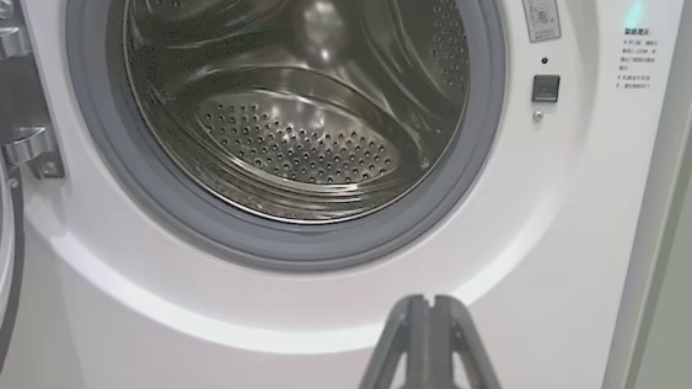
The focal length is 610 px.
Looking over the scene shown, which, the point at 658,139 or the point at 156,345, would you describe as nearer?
the point at 658,139

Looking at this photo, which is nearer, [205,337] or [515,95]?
[515,95]

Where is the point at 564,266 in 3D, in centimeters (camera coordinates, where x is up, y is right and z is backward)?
(-6.6, 20.2, -53.8)

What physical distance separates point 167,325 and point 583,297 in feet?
1.27

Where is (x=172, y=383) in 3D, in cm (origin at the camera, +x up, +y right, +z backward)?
(-18.3, -16.6, -61.2)

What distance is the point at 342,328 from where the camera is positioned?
597 millimetres

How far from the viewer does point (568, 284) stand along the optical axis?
0.55 metres

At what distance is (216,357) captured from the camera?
0.59 metres

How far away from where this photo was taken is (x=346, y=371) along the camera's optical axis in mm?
597

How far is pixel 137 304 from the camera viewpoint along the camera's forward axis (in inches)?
22.74

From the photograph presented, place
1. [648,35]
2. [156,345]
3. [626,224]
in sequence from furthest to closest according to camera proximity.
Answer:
[156,345] → [626,224] → [648,35]

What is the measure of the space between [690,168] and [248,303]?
423mm

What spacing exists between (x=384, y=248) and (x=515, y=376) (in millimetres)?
196

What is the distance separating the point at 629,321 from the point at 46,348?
570mm

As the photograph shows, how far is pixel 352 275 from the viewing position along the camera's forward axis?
1.893ft

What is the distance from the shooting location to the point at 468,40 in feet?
1.58

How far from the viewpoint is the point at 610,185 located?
0.50m
